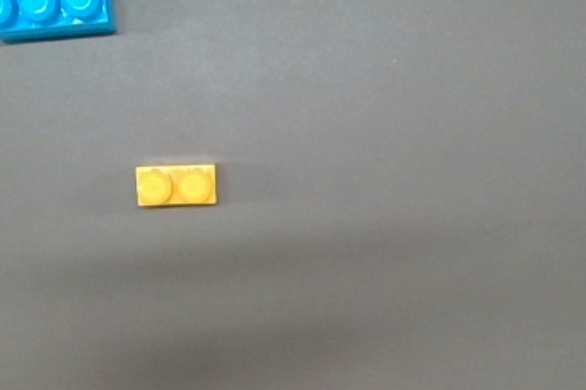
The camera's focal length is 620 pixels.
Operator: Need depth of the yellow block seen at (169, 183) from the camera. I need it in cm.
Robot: 48.5 centimeters
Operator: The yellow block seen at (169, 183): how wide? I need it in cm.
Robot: 3.0 centimeters
